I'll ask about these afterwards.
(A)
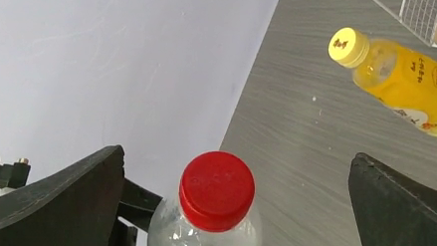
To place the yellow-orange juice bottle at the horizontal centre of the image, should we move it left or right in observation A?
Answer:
left
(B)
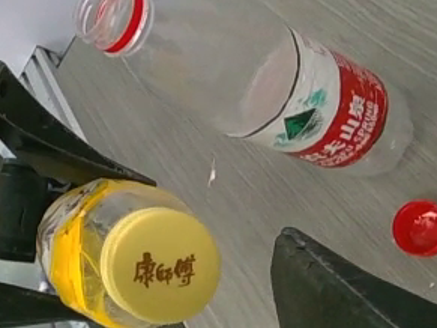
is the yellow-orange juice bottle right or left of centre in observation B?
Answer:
left
